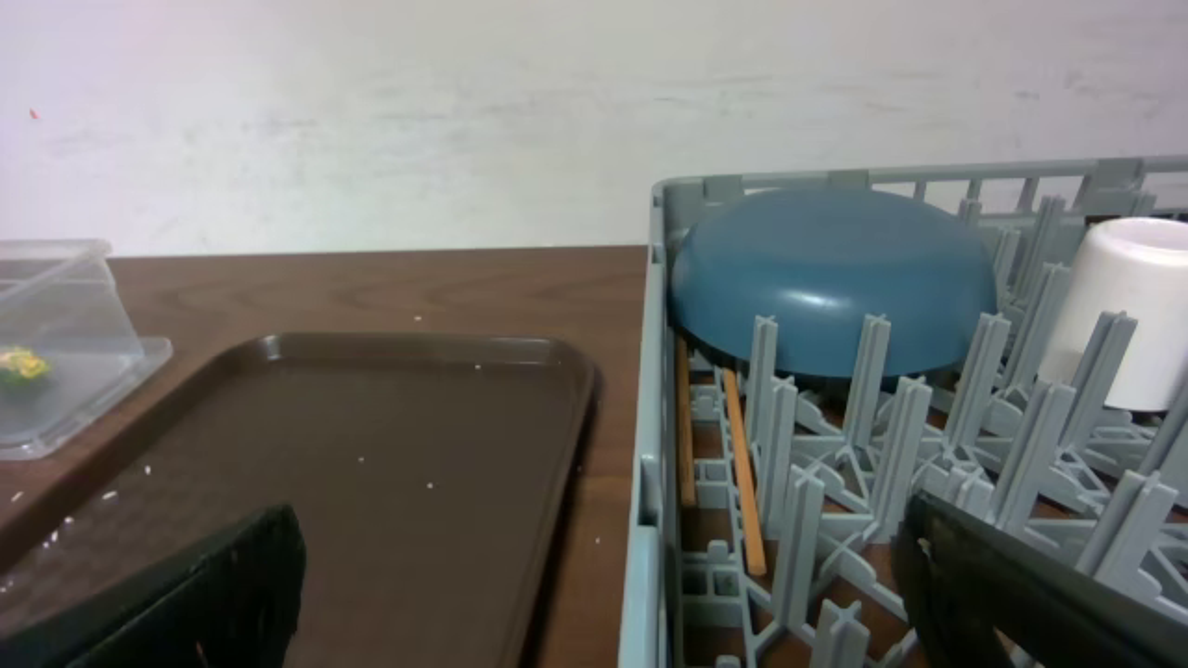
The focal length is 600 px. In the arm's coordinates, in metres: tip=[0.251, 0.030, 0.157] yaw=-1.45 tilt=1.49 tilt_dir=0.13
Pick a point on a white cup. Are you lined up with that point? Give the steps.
White cup: at (1133, 256)
Spot straight below the gripper: below the picture
Gap right in the picture ≈ 0.260 m
Gap up in the picture ≈ 0.212 m
Picture right, in the arm's axes = (cos(yaw), sin(yaw)) = (cos(-1.45), sin(-1.45)) = (0.121, -0.993)
Picture up, in the arm's axes = (-sin(yaw), cos(yaw)) = (0.993, 0.121)
Move = gap right * picture right + gap up * picture up = 0.260 * (0.121, -0.993) + 0.212 * (0.993, 0.121) = (0.242, -0.233) m
Goal = tip + move = (0.251, 0.030) + (0.242, -0.233) = (0.493, -0.203) m
Length of the move = sqrt(0.242^2 + (-0.233)^2) = 0.336 m
Lined up (within 0.02 m)? 0.336 >= 0.02, so no
